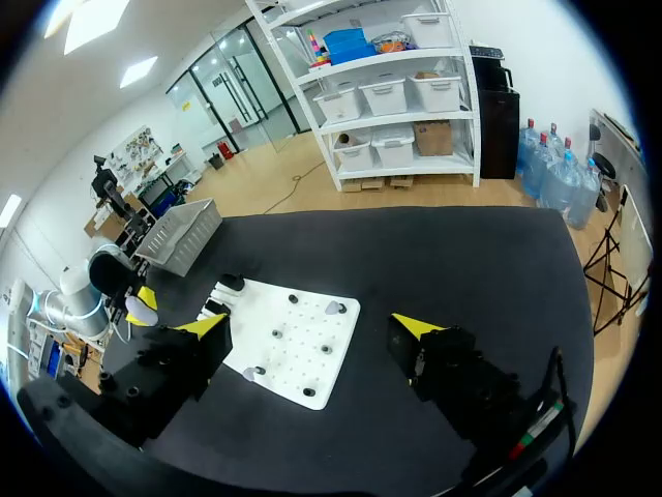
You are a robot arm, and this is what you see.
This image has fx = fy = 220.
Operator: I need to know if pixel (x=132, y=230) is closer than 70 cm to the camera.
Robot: No.
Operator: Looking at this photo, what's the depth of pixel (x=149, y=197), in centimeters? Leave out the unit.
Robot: 294.9
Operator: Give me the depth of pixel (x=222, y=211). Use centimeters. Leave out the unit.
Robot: 245.6
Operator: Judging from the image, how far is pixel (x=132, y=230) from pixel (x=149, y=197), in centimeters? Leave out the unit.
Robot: 180.4
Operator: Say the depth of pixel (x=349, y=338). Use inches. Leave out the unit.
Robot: 10.2
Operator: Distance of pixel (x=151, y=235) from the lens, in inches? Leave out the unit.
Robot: 25.5
